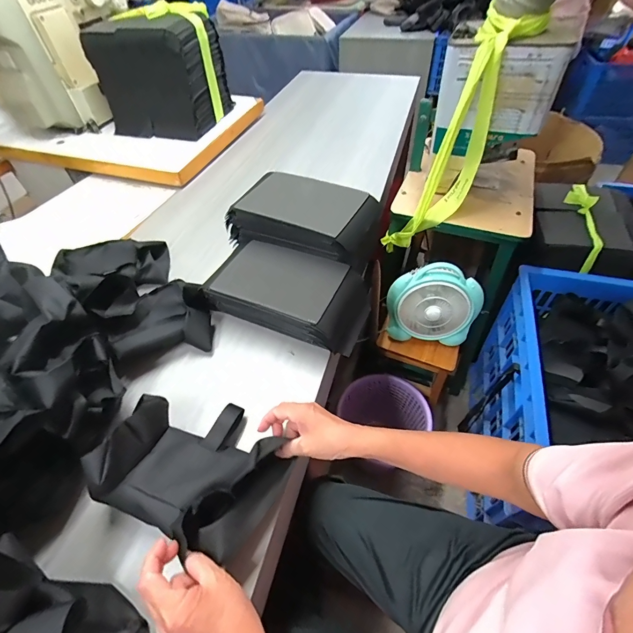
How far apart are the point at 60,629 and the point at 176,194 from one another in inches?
37.60

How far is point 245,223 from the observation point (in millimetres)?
672

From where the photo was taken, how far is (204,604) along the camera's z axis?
1.089 feet

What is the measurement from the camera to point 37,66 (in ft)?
3.285

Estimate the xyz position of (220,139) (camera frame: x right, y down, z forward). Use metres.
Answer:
(-0.313, -0.580, 1.125)

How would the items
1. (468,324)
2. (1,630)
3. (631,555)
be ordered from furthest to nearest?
1. (468,324)
2. (1,630)
3. (631,555)

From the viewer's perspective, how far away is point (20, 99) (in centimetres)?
104.5

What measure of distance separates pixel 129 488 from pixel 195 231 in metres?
0.620

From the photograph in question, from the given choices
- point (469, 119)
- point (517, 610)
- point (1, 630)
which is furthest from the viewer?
point (469, 119)

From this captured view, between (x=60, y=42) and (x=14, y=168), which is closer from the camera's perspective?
(x=60, y=42)

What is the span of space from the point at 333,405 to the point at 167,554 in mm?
784

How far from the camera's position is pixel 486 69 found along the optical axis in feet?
2.254

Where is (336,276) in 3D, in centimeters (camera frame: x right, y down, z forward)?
(3.7, -7.3, 62.3)

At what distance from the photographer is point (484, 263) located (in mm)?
1107

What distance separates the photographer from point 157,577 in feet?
1.091

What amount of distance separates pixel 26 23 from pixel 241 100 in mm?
609

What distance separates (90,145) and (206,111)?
40.8 centimetres

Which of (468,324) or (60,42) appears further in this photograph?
(60,42)

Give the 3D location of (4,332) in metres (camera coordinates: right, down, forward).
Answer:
(-0.531, 0.028, 0.587)

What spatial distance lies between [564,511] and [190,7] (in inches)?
54.73

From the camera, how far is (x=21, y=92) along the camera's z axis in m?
1.026

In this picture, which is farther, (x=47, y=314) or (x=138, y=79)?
(x=138, y=79)

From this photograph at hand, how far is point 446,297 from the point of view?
2.968ft
